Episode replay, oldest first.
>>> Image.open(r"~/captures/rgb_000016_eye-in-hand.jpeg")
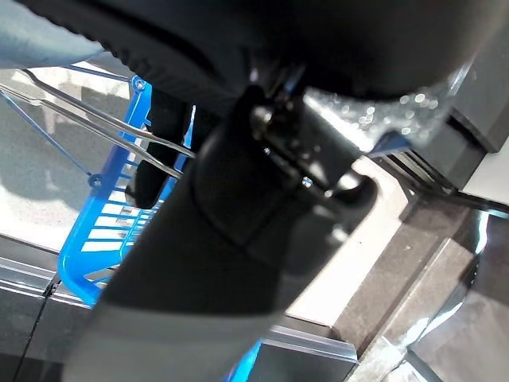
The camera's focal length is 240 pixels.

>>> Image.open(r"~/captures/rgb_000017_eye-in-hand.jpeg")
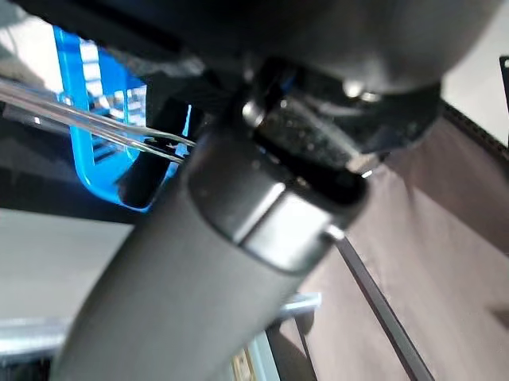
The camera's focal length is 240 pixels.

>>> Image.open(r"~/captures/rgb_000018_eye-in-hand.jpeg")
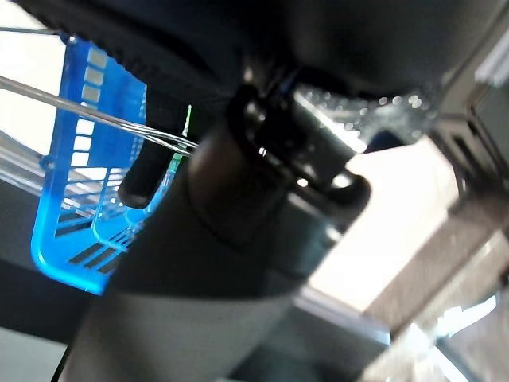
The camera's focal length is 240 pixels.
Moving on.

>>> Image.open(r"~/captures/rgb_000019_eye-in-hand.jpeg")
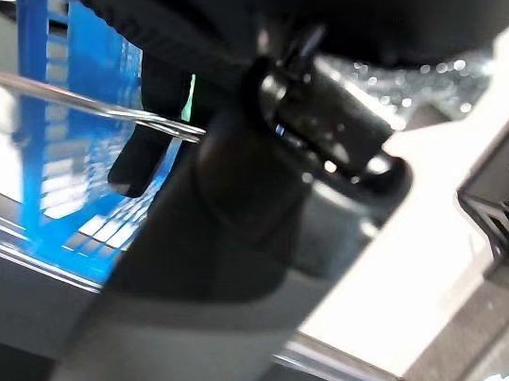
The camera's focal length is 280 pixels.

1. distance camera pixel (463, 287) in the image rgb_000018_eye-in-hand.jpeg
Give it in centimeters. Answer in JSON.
{"estimate_cm": 68.6}
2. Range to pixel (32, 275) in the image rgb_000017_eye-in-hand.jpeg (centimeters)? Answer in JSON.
{"estimate_cm": 41.0}
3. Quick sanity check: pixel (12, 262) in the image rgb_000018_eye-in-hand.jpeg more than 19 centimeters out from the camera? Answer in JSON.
{"estimate": true}
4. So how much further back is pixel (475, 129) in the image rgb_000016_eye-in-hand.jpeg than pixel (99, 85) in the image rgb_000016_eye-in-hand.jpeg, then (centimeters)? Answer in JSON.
{"estimate_cm": 6.8}
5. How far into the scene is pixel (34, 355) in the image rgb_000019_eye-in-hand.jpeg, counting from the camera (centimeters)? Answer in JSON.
{"estimate_cm": 46.5}
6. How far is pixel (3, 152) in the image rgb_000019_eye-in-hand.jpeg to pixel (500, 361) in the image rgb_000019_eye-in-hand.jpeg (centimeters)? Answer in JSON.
{"estimate_cm": 128.8}
